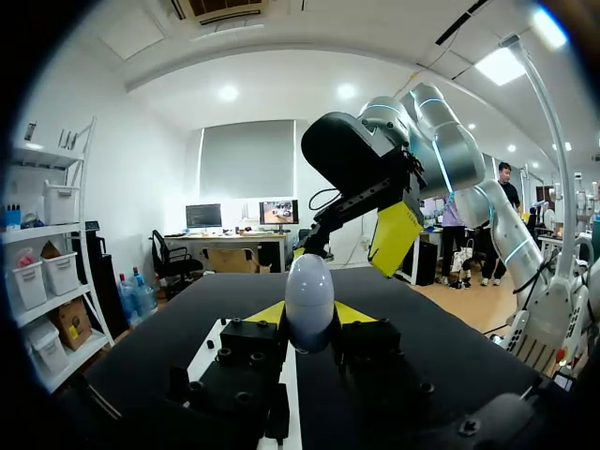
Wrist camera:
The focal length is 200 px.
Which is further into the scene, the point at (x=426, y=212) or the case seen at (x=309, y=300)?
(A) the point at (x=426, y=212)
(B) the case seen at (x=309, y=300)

A

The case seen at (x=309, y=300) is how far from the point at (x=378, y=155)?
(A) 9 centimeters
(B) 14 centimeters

B

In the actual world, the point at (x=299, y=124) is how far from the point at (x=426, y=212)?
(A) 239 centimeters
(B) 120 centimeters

A

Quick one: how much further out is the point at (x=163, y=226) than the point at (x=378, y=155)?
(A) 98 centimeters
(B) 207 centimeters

B

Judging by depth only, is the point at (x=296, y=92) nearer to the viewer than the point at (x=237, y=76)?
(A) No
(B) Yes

A

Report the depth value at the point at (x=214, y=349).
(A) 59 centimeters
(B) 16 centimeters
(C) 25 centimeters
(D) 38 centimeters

C

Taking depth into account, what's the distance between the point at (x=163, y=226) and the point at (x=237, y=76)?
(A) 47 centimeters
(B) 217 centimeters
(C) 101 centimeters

B

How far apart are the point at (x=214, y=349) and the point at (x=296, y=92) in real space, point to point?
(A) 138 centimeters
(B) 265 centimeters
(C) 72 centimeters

B

